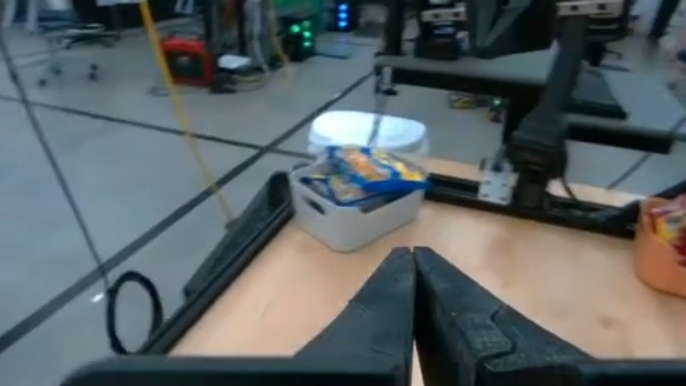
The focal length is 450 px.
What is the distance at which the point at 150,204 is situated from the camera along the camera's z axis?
2.349m

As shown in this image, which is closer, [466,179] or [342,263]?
[342,263]

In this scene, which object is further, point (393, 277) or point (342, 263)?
point (342, 263)

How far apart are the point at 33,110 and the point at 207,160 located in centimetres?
166.2

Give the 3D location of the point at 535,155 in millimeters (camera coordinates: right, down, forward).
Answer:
(304, -60, 686)

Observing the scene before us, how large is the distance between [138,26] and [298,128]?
3286 millimetres

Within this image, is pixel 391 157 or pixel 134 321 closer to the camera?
pixel 391 157

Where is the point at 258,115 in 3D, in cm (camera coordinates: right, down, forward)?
(-65.5, -60.7, 353.9)

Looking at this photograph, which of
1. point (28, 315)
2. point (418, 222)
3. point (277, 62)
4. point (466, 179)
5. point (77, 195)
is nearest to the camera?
point (418, 222)

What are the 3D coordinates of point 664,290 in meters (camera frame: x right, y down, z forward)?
(0.435, 0.131, 0.570)

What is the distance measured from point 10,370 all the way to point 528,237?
1630 mm

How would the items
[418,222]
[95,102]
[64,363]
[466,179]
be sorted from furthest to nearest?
[95,102] > [64,363] > [466,179] > [418,222]

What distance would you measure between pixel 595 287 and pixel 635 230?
16.5 cm

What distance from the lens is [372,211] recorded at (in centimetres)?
64.0

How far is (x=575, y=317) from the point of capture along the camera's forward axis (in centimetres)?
53.3

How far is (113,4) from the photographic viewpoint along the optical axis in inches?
198.18

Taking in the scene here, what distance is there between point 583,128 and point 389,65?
48.6cm

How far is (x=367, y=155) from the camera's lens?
0.714m

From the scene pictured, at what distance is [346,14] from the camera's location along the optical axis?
19.019 feet

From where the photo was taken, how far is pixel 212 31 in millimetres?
3969

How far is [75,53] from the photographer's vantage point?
4870 millimetres

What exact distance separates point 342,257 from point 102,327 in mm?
1358

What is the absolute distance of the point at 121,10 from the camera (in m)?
5.159
